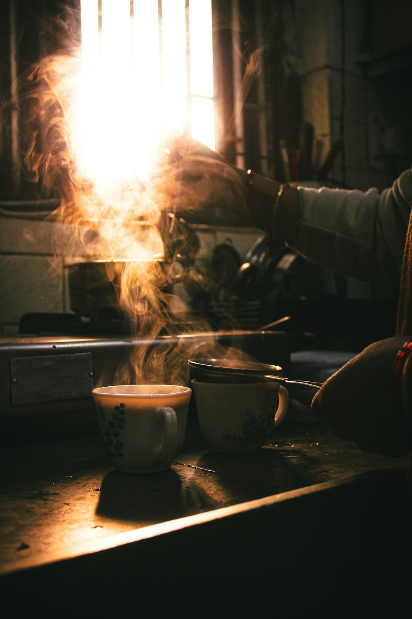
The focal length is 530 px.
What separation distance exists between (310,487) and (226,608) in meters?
0.13

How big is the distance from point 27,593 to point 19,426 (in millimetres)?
460

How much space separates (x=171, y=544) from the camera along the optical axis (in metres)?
0.41

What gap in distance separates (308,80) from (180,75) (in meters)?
0.73

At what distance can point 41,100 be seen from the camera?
1648 mm

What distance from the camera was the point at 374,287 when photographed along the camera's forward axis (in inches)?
102

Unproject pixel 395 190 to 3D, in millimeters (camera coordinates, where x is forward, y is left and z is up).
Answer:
(1168, -419, 263)

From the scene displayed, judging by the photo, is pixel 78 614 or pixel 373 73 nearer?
pixel 78 614

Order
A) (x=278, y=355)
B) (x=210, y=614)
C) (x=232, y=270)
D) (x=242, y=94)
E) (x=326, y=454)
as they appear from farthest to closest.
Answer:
(x=242, y=94) > (x=232, y=270) > (x=278, y=355) > (x=326, y=454) > (x=210, y=614)

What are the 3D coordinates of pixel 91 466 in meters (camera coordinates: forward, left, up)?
(0.66, 0.14, -0.20)

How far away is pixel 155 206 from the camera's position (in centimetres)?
127

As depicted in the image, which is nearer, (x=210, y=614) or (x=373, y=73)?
(x=210, y=614)

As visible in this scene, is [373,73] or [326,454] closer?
[326,454]

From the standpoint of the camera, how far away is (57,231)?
5.51ft

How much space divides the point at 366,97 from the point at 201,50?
35.6 inches

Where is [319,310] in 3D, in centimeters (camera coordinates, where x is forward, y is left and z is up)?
(175, -38, 0)

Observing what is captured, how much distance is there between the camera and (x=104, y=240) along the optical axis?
4.37 ft

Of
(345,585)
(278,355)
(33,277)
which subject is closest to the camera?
(345,585)

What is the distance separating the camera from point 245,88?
2.35 m

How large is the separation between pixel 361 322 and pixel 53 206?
1074mm

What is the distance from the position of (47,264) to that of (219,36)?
132cm

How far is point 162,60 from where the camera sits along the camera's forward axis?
2.07 m

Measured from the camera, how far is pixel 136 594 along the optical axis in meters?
0.39
